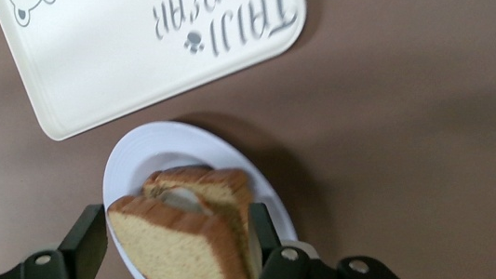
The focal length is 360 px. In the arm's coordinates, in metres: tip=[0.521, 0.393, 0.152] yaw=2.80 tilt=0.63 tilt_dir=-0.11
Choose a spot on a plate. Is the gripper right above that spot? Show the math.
Plate: at (157, 145)
Where the gripper would land: (297, 120)
Gap right in the image: about -0.121 m
Gap up in the image: about -0.039 m
Image right, in the arm's axes = (cos(yaw), sin(yaw)) = (cos(2.80), sin(2.80)) = (-0.942, 0.335)
Image up, in the arm's axes = (-sin(yaw), cos(yaw)) = (-0.335, -0.942)
Move = gap right * image right + gap up * image up = -0.121 * (-0.942, 0.335) + (-0.039) * (-0.335, -0.942) = (0.127, -0.004) m
Goal = tip + move = (0.521, 0.393) + (0.127, -0.004) = (0.648, 0.389) m
Length of the move = sqrt(0.127^2 + (-0.004)^2) = 0.127 m
Lined up (within 0.02 m)? 0.127 >= 0.02, so no
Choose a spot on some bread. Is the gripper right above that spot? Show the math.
Bread: at (184, 251)
Where the gripper would land: (297, 120)
Gap right in the image: about -0.053 m
Gap up in the image: about -0.091 m
Image right, in the arm's axes = (cos(yaw), sin(yaw)) = (cos(2.80), sin(2.80)) = (-0.942, 0.335)
Image up, in the arm's axes = (-sin(yaw), cos(yaw)) = (-0.335, -0.942)
Move = gap right * image right + gap up * image up = -0.053 * (-0.942, 0.335) + (-0.091) * (-0.335, -0.942) = (0.080, 0.068) m
Goal = tip + move = (0.521, 0.393) + (0.080, 0.068) = (0.601, 0.461) m
Length of the move = sqrt(0.080^2 + 0.068^2) = 0.105 m
Lined up (within 0.02 m)? 0.105 >= 0.02, so no
